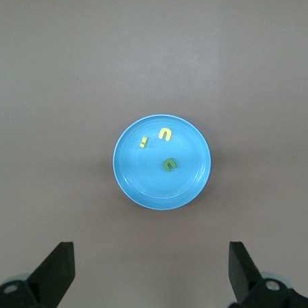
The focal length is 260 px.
Width-wise, the blue plate @ [127, 179] comes in at 7.8 in.
